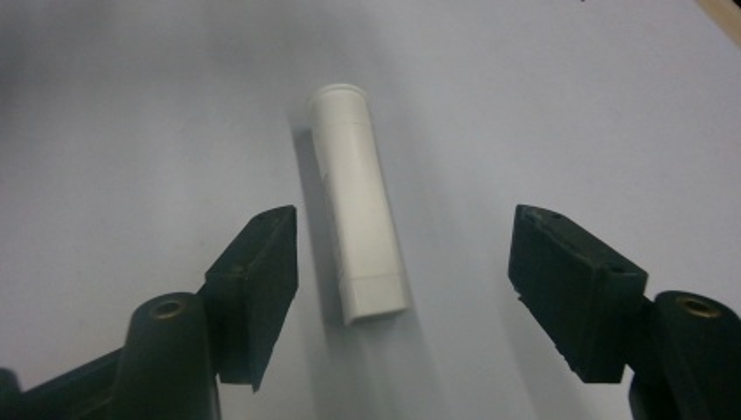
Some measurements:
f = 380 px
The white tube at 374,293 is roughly 2.1 centimetres across.
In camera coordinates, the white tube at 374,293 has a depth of 12.1 centimetres.
